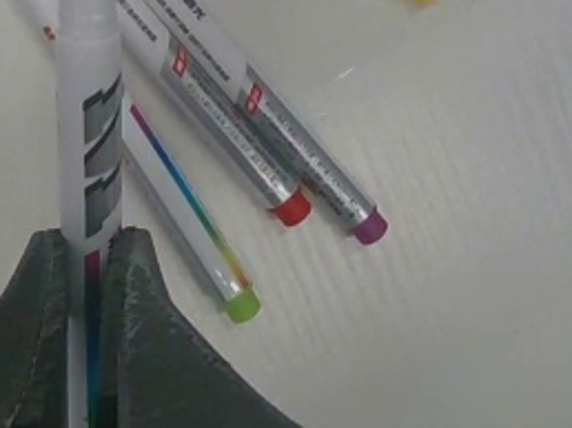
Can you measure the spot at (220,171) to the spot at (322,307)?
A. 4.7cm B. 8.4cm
A
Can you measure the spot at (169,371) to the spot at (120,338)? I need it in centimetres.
1.1cm
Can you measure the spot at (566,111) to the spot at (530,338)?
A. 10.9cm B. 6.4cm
B
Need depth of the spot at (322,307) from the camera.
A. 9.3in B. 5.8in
A
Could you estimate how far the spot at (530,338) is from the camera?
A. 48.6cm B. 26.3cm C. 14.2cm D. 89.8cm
B
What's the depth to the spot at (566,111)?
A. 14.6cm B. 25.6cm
B
